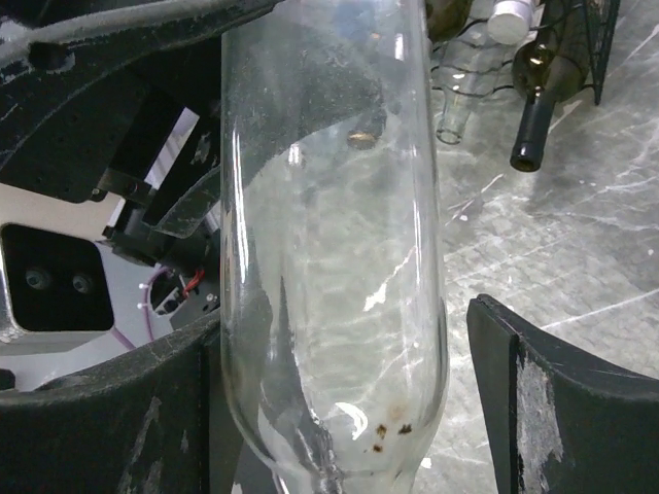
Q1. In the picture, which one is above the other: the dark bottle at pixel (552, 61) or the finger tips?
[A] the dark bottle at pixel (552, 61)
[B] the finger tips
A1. [A]

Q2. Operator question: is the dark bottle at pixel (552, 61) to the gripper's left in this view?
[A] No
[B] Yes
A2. [A]

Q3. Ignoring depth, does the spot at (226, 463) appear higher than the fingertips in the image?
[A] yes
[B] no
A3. [B]

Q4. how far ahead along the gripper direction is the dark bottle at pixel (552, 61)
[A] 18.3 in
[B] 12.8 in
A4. [B]

